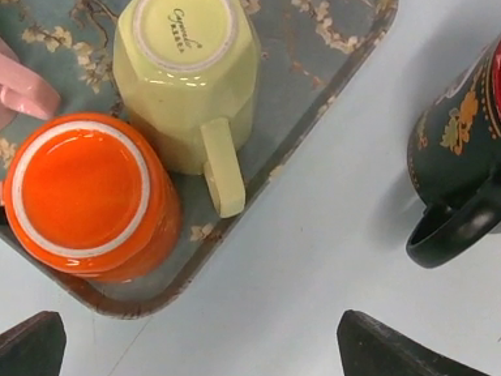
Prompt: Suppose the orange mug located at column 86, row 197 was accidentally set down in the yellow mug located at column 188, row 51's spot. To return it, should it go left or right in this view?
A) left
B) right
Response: A) left

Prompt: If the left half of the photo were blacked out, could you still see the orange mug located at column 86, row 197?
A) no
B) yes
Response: A) no

